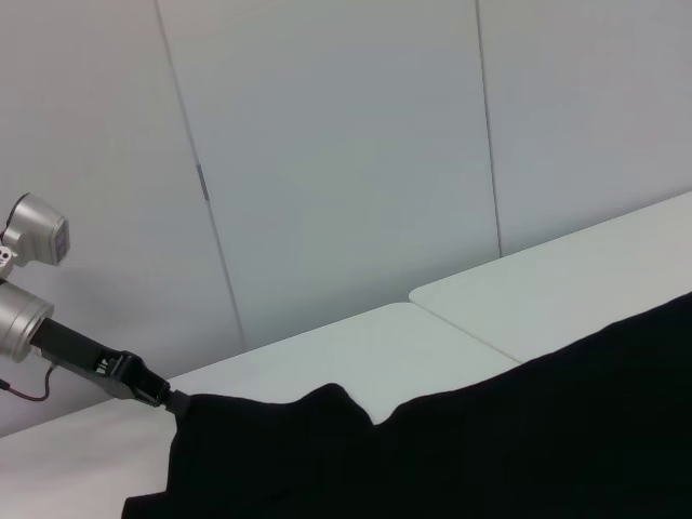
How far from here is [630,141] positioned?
0.962m

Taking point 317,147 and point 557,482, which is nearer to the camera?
point 557,482

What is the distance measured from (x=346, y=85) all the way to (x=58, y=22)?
32.0cm

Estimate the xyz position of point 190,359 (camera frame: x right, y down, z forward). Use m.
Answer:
(-0.205, 0.125, 0.836)

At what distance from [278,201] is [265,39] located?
19.0 cm

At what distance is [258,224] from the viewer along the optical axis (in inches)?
32.16

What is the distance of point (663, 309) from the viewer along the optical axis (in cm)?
68.3

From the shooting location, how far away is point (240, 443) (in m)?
0.575

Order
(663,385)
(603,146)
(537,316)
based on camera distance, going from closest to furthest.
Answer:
(663,385)
(537,316)
(603,146)

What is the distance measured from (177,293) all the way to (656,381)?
0.537 m

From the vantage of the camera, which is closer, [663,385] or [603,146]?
[663,385]

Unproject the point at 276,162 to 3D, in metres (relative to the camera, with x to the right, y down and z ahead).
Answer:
(-0.093, -0.121, 0.801)

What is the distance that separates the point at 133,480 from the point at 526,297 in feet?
1.531

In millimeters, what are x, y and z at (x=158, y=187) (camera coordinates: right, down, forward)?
(-225, -86, 765)

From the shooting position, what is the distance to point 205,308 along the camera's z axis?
82.6cm

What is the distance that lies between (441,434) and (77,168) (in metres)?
0.488

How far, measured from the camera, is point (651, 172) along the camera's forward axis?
99.3 cm

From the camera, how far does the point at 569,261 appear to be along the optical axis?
858 millimetres

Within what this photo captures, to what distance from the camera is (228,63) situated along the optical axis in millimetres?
748

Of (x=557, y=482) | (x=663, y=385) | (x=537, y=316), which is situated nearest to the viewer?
(x=557, y=482)

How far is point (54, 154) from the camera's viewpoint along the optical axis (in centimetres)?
71.8

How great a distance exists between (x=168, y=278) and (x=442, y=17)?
0.464 metres

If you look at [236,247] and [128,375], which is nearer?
[128,375]
